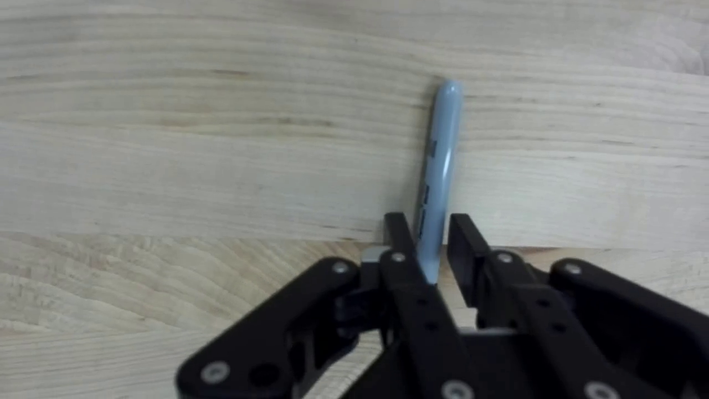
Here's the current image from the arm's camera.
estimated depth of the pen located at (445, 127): 6 inches.
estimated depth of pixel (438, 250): 7 inches.
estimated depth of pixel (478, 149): 7 inches.
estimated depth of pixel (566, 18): 7 inches.
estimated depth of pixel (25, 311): 6 inches.
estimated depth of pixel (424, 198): 7 inches.
